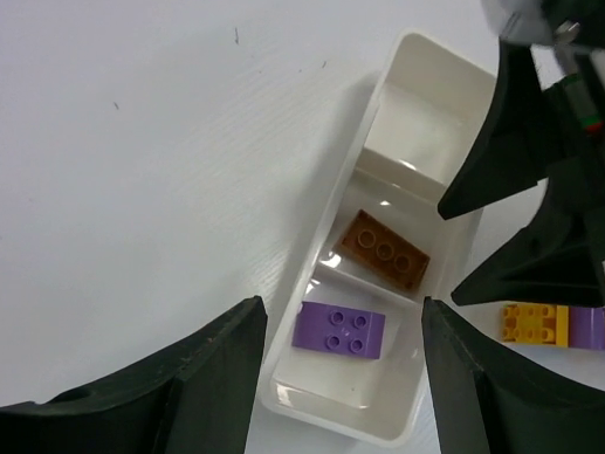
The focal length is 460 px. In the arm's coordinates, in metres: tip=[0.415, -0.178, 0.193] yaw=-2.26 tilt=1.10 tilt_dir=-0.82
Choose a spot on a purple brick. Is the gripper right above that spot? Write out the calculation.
Purple brick: at (328, 328)
Spot straight below the gripper: (287, 331)
Error right in the image ≈ 0.025 m
Error up in the image ≈ 0.001 m
Image right, in the arm's axes = (cos(yaw), sin(yaw)) = (cos(-2.26), sin(-2.26)) = (-0.636, -0.772)
Image up, in the arm's axes = (-sin(yaw), cos(yaw)) = (0.772, -0.636)
Move = error right · image right + error up · image up = 0.025 · (-0.636, -0.772) + 0.001 · (0.772, -0.636) = (-0.015, -0.020) m
Target = tip + move = (0.415, -0.178) + (-0.015, -0.020) = (0.400, -0.198) m
Length of the move = √((-0.015)² + (-0.020)²) = 0.025 m
Lined up (within 0.02 m)? 0.025 ≥ 0.02, so no
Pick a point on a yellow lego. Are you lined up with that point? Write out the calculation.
Yellow lego: at (528, 322)
Spot straight below the gripper: (287, 331)
Error right in the image ≈ 0.175 m
Error up in the image ≈ 0.006 m
Image right, in the arm's axes = (cos(yaw), sin(yaw)) = (cos(-2.26), sin(-2.26)) = (-0.636, -0.772)
Image up, in the arm's axes = (-sin(yaw), cos(yaw)) = (0.772, -0.636)
Move = error right · image right + error up · image up = 0.175 · (-0.636, -0.772) + 0.006 · (0.772, -0.636) = (-0.107, -0.139) m
Target = tip + move = (0.415, -0.178) + (-0.107, -0.139) = (0.308, -0.317) m
Length of the move = √((-0.107)² + (-0.139)²) = 0.175 m
Lined up (within 0.02 m)? 0.175 ≥ 0.02, so no
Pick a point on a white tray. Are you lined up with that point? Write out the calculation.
White tray: at (432, 96)
Spot straight below the gripper: (287, 331)
Error right in the image ≈ 0.112 m
Error up in the image ≈ 0.190 m
Image right, in the arm's axes = (cos(yaw), sin(yaw)) = (cos(-2.26), sin(-2.26)) = (-0.636, -0.772)
Image up, in the arm's axes = (-sin(yaw), cos(yaw)) = (0.772, -0.636)
Move = error right · image right + error up · image up = 0.112 · (-0.636, -0.772) + 0.190 · (0.772, -0.636) = (0.075, -0.207) m
Target = tip + move = (0.415, -0.178) + (0.075, -0.207) = (0.490, -0.385) m
Length of the move = √(0.075² + (-0.207)²) = 0.220 m
Lined up (within 0.02 m)? 0.220 ≥ 0.02, so no
